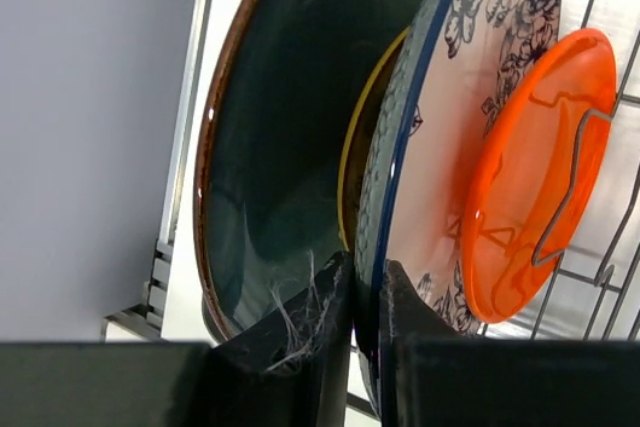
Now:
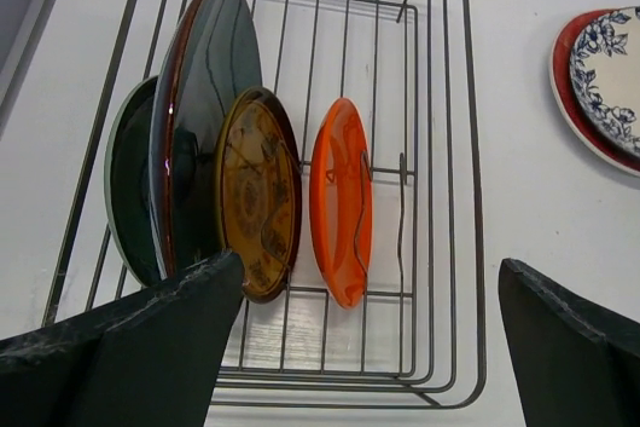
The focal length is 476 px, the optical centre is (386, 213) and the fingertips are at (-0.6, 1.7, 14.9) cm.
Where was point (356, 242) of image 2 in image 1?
[544, 240]
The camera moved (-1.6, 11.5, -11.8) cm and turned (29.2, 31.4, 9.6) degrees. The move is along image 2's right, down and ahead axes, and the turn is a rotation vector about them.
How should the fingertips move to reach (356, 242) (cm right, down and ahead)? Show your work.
Same point in image 1: (544, 240)
Lens distortion: small
Corrected for the turn = (544, 240) rotated by (-29.2, -31.4, -9.6) degrees = (301, 507)
Disparity in y = 507 - 242 = 265 px
Pixels from centre = 507 - 213 = 294 px
Depth = (focal length · move down - pixels from centre · move ahead) / disparity = (476 · 11.5 - 294 · (-11.8)) / 265 = (5474 - (-3469.2)) / 265 = 8943.2 / 265 = 33.7 cm
Right of the camera = (x - centre x) · depth / focal length = (356 - 386) · 33.7 / 476 = -2.1 cm
Down from the camera = (y - centre y) · depth / focal length = (242 - 213) · 33.7 / 476 = 2.1 cm
Offset = (right, down, depth) - fingertips = (-2.1, 2.1, 33.7) - (-0.6, 1.7, 14.9) = (-1.5, 0.4, 18.8) cm
Between the fingers? no
